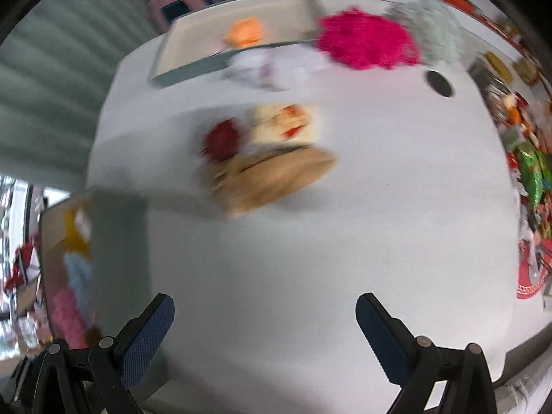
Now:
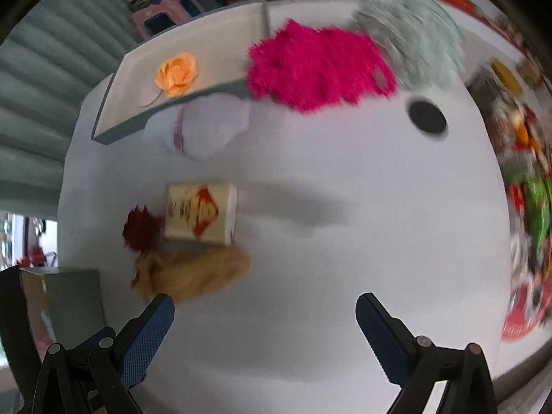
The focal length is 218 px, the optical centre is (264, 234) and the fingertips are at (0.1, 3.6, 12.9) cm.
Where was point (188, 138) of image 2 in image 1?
[275, 70]
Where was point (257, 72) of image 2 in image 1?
[329, 36]
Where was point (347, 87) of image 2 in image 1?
[388, 55]
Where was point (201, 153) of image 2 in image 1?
[283, 83]
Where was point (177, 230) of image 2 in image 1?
[263, 137]
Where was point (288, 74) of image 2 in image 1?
[352, 40]
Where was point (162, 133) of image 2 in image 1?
[250, 65]
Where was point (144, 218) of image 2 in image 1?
[232, 126]
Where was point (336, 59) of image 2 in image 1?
[383, 35]
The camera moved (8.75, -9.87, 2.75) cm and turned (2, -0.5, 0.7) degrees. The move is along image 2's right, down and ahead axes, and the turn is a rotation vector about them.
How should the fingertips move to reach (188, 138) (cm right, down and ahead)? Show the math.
In image 1: (275, 70)
Lens distortion: too large to triangulate
Depth ≈ 19.0 cm
Right of the camera ≈ -7.5 cm
Down from the camera ≈ -9.4 cm
From the fingertips = (right, down, depth) - fingertips = (-7.5, -9.4, 19.0) - (0.1, 3.6, 12.9) = (-7.6, -13.0, 6.1) cm
If I closed now, would that point be between the fingertips? no
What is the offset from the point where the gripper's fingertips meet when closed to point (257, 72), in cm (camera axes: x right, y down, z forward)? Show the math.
In image 1: (329, 36)
Lens distortion: too large to triangulate
Depth ≈ 15.9 cm
Right of the camera ≈ -0.6 cm
Down from the camera ≈ -14.8 cm
From the fingertips = (right, down, depth) - fingertips = (-0.6, -14.8, 15.9) - (0.1, 3.6, 12.9) = (-0.7, -18.4, 3.0) cm
If I closed now, would that point be between the fingertips? no
